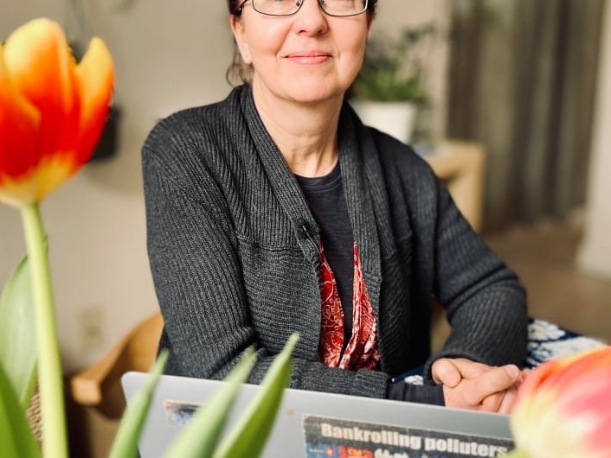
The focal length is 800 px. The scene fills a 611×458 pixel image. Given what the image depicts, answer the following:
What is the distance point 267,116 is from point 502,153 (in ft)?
9.59

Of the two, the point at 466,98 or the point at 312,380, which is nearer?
the point at 312,380

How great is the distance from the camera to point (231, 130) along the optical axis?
3.68 ft

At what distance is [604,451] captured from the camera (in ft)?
1.04

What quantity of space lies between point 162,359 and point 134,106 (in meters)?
1.92

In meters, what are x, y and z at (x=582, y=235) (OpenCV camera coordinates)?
(1.46, 0.03, 4.20)

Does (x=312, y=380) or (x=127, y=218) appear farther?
(x=127, y=218)

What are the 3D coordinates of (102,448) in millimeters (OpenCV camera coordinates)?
(-486, 527, 1930)

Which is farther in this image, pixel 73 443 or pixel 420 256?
pixel 73 443

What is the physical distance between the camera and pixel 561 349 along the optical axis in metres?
1.16

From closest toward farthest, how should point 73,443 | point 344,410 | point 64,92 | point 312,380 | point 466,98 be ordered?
point 64,92 → point 344,410 → point 312,380 → point 73,443 → point 466,98

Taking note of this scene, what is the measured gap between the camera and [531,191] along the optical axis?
4.09 m

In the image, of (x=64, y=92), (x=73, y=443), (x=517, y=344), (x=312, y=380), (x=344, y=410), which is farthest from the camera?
(x=73, y=443)

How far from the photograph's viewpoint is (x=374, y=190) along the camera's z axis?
1175mm

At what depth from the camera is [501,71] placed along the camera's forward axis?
3726mm

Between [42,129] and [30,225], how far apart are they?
5cm

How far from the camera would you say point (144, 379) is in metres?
0.54

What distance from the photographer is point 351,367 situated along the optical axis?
112 centimetres

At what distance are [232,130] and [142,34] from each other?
1156mm

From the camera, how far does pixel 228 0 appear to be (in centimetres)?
116

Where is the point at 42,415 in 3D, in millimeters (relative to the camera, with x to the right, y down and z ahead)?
(-121, 86, 373)

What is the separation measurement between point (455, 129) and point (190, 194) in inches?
114

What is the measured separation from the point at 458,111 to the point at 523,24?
20.8 inches
